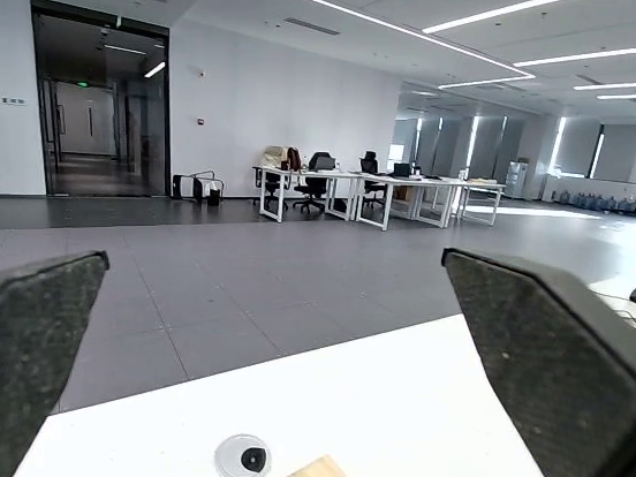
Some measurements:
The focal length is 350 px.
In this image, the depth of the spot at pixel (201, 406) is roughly 16.2in.
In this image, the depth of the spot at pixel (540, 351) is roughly 2.5in.
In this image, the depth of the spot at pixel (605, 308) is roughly 2.3in.
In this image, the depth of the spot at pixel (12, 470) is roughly 2.3in.
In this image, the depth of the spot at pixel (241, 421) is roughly 15.6in.
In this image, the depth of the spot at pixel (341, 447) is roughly 15.0in.
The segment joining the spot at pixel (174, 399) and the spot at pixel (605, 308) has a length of 18.2in.
